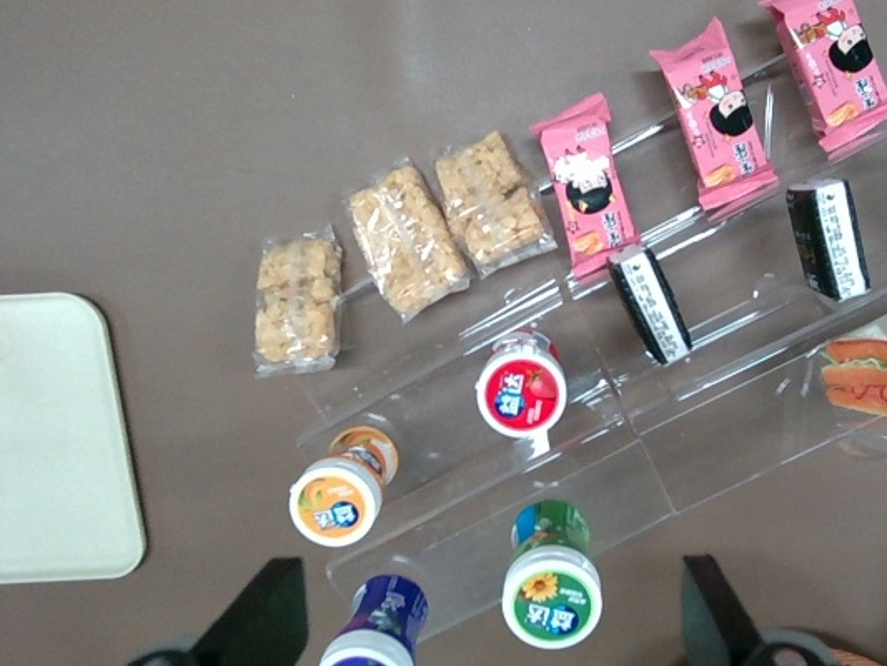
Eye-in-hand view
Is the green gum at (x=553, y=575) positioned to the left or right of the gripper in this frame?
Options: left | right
right

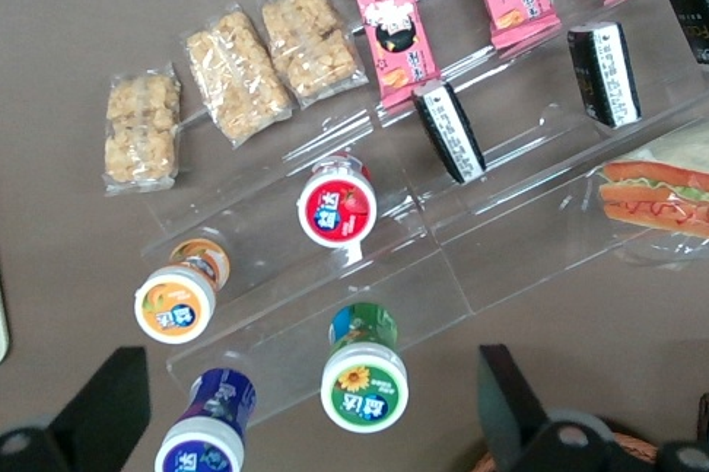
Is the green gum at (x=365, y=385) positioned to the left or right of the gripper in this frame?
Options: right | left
right

